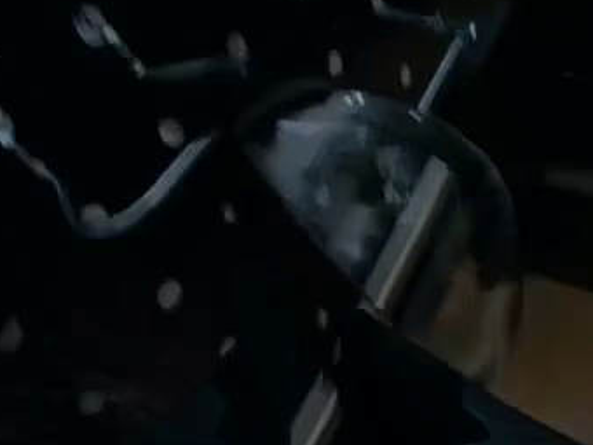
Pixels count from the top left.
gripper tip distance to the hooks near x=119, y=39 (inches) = 3.3
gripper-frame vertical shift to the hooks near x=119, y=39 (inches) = 2.1 up
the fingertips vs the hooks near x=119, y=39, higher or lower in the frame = lower
